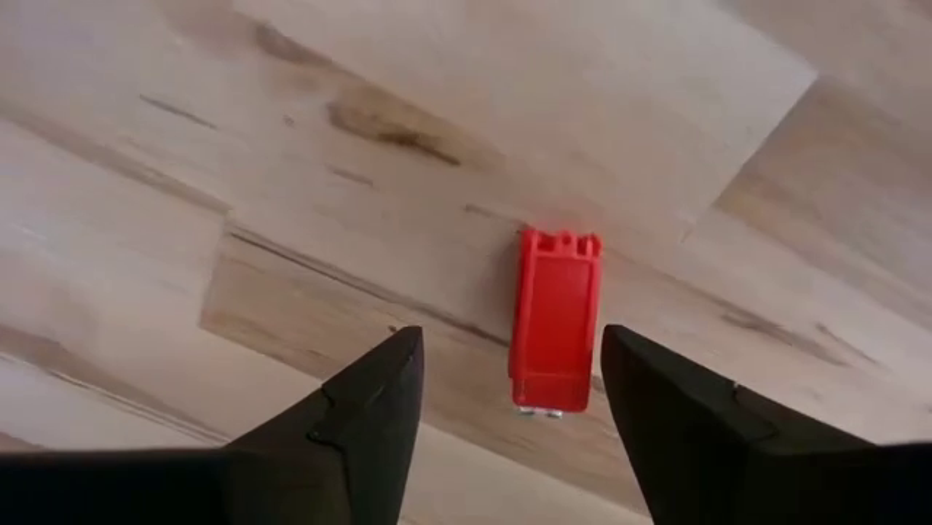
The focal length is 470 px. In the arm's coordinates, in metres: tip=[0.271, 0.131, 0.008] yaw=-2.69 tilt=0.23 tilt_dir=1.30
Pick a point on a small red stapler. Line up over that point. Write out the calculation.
Small red stapler: pixel (555, 321)
Spot straight below the gripper: (521, 334)
Offset right in the picture ≈ 0.008 m
Offset up in the picture ≈ 0.003 m
Picture right, in the arm's axes = (cos(yaw), sin(yaw)) = (cos(-2.69), sin(-2.69)) = (-0.900, -0.436)
Picture up, in the arm's axes = (-sin(yaw), cos(yaw)) = (0.436, -0.900)
Move = offset right * picture right + offset up * picture up = 0.008 * (-0.900, -0.436) + 0.003 * (0.436, -0.900) = (-0.006, -0.006) m
Goal = tip + move = (0.271, 0.131) + (-0.006, -0.006) = (0.265, 0.125) m
Distance to move = sqrt((-0.006)^2 + (-0.006)^2) = 0.008 m
Lined up before moving (within 0.02 m)? 0.008 < 0.02, so yes
